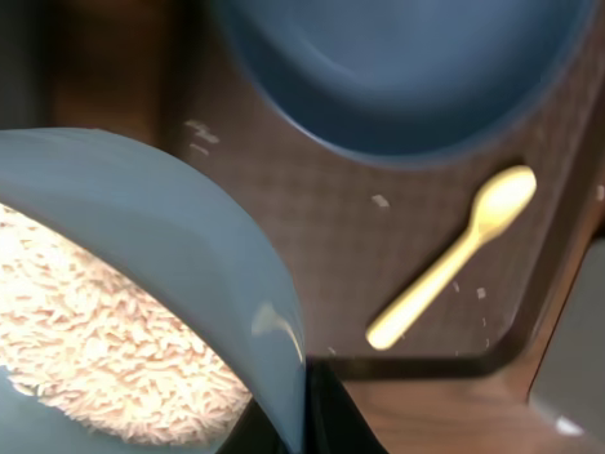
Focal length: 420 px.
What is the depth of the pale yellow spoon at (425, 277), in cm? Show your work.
True size ≈ 16.0 cm
Edge pixels: (367, 338), (530, 169)
Apparent size = √((530 - 367)² + (338 - 169)²) = 235 px
Distance = focal length · true size / apparent size = 420 · 16.0 / 235 = 28.6 cm
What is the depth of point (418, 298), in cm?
29.5
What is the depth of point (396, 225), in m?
0.28
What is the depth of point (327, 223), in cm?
26.6
